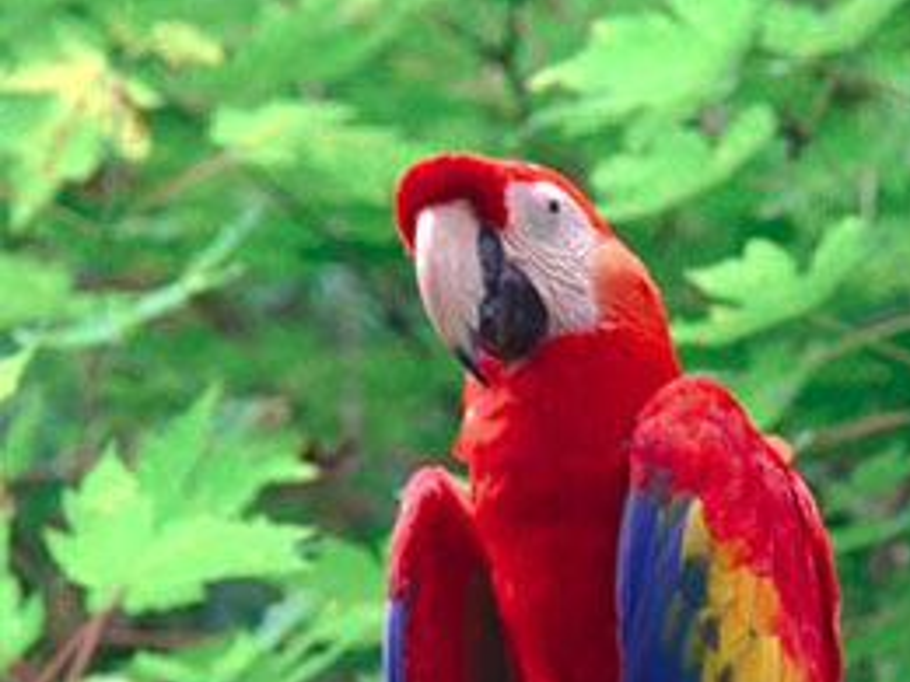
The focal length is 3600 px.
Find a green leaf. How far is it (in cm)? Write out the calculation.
Position in the image: (176, 515)
Edges: (61, 564), (306, 466)
Size in the image = √((306 - 61)² + (564 - 466)²) = 264 px
Real size ≈ 11.5 cm
Depth = focal length × real size / size in the image = 3600 × 11.5 / 264 = 156.8 cm
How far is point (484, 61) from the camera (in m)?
1.98
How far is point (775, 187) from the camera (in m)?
1.83
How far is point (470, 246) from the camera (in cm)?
148.3
